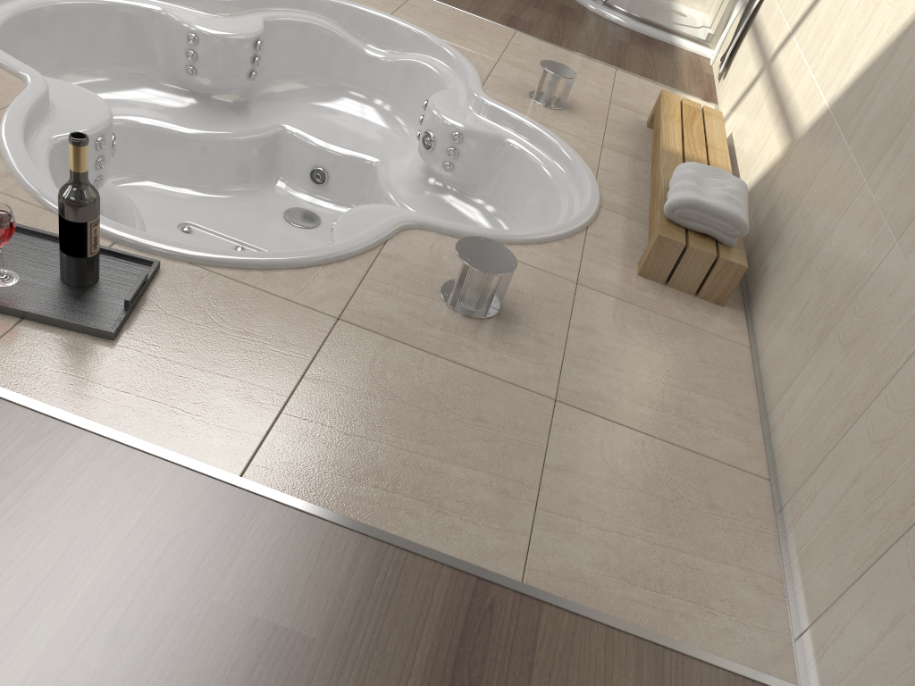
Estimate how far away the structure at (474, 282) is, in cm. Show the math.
Opposite edges: (491, 239), (465, 315)
Actual size ~ 18.8 cm
Apparent size = sqrt((491 - 465)**2 + (315 - 239)**2) = 80 px
Focal length ~ 790 px
Depth = focal length * actual size / apparent size = 790 * 18.8 / 80 = 185.7 cm
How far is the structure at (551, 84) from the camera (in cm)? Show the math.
Opposite edges: (560, 62), (547, 107)
Actual size ~ 18.0 cm
Apparent size = sqrt((560 - 547)**2 + (107 - 62)**2) = 47 px
Depth = focal length * actual size / apparent size = 790 * 18.0 / 47 = 302.6 cm
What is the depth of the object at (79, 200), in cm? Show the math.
Opposite edges: (79, 132), (78, 287)
Actual size ~ 28.8 cm
Apparent size = sqrt((79 - 78)**2 + (287 - 132)**2) = 155 px
Depth = focal length * actual size / apparent size = 790 * 28.8 / 155 = 146.8 cm
